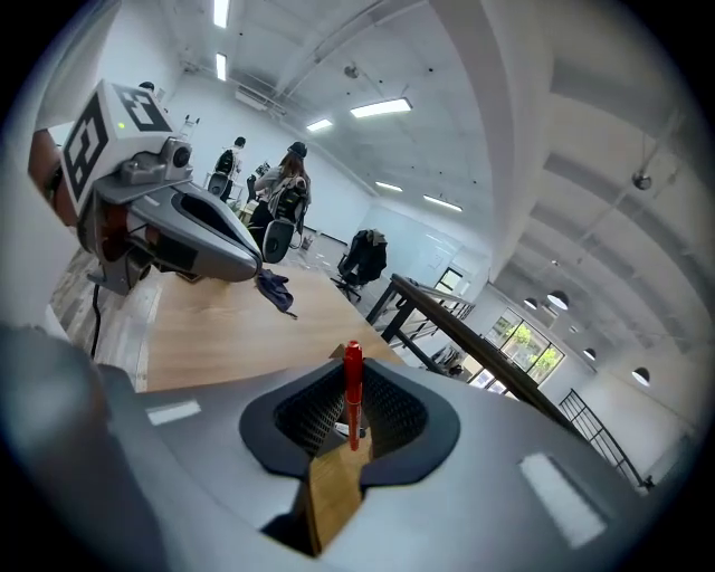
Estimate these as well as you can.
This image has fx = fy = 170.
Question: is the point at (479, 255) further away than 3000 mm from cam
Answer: Yes

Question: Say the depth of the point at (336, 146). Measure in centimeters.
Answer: 466.9 cm

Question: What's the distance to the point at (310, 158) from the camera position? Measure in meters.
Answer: 4.511 m

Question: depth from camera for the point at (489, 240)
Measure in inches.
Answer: 147.8 in

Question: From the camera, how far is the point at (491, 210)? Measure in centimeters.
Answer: 347.6 cm

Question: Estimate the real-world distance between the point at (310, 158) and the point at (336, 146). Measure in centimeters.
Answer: 98.5 cm

